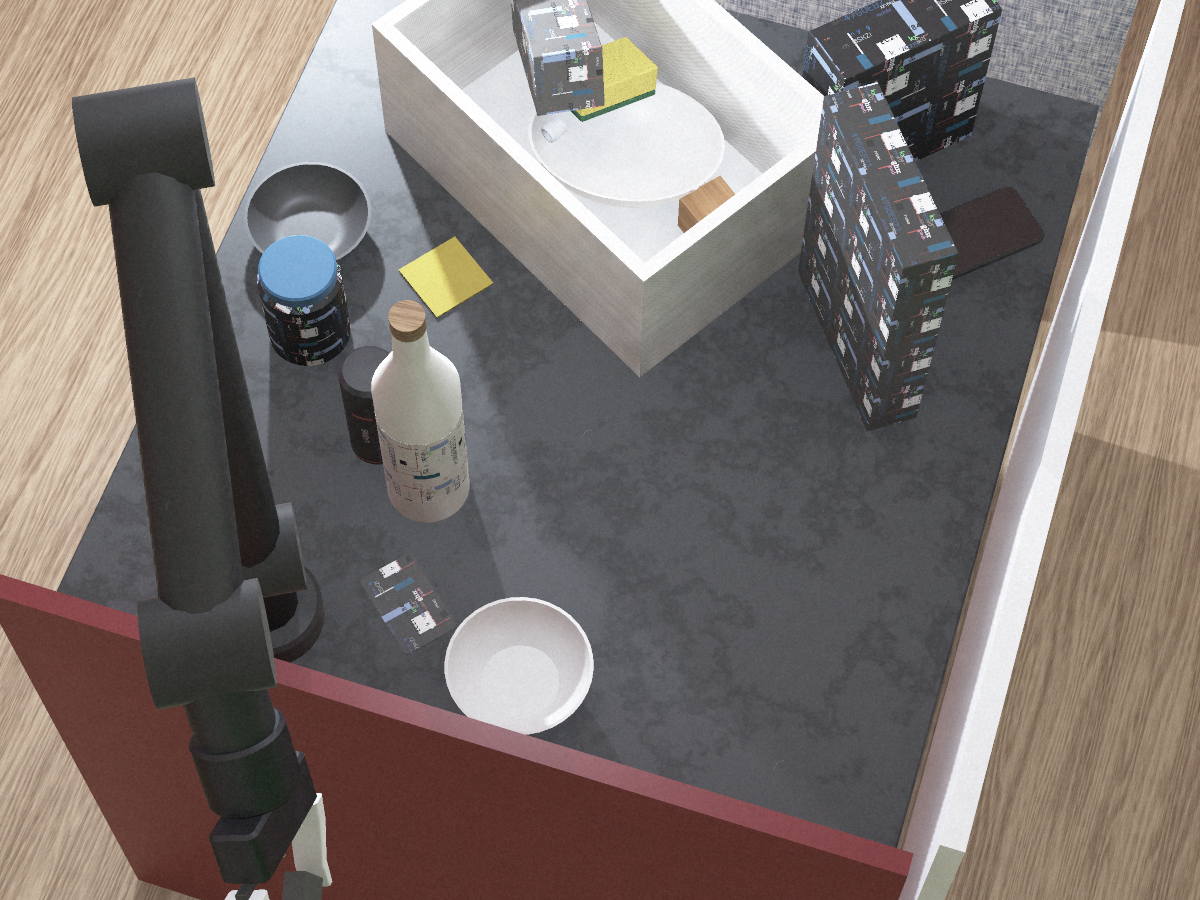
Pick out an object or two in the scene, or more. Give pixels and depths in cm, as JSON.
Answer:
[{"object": "tile", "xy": [446, 277], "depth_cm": 228.0}]

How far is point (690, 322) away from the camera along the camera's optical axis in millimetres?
2225

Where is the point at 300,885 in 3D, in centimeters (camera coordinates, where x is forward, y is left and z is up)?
(170.2, 21.6, -31.4)

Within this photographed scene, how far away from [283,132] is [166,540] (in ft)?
2.869

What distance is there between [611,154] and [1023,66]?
0.552 metres

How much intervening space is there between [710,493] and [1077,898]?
81.0 centimetres

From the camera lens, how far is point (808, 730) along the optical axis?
2.066 metres

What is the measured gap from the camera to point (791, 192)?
2177mm

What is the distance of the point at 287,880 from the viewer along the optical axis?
1.706 meters

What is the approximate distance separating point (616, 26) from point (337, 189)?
1.096 ft

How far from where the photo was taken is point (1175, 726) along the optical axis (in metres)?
2.769

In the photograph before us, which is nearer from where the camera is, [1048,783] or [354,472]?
[354,472]

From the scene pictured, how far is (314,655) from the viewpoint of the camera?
6.878 ft

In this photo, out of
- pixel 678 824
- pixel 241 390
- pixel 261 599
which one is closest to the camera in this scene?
pixel 261 599

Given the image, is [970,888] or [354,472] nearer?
[354,472]

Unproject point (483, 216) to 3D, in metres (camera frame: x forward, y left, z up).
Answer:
(2.295, 0.113, 0.227)

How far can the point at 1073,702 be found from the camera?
2782mm

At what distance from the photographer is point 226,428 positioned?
5.928 ft
